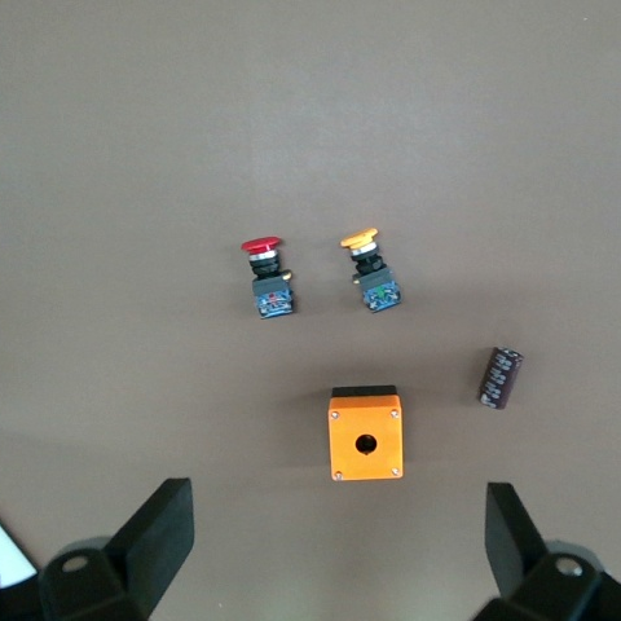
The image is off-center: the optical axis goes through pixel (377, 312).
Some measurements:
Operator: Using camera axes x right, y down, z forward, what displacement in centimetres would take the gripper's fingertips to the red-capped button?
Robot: (-10.0, -12.6, 32.5)
